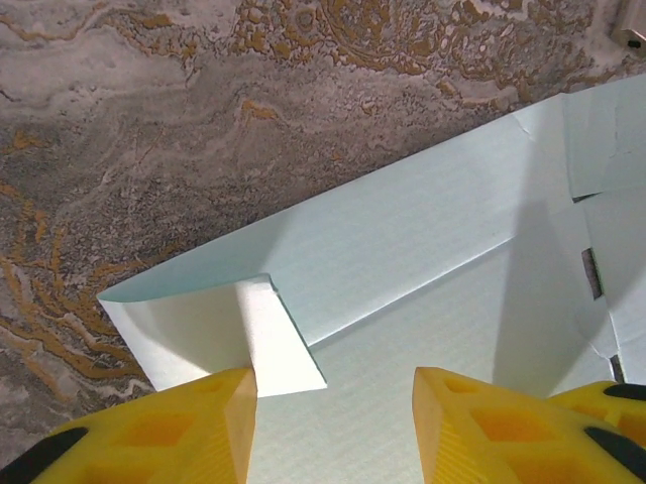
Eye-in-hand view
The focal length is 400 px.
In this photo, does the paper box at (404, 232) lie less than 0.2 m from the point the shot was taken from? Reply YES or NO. YES
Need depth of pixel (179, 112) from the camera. 98 mm
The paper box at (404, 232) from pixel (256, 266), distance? 44 mm
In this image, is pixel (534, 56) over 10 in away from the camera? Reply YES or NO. NO
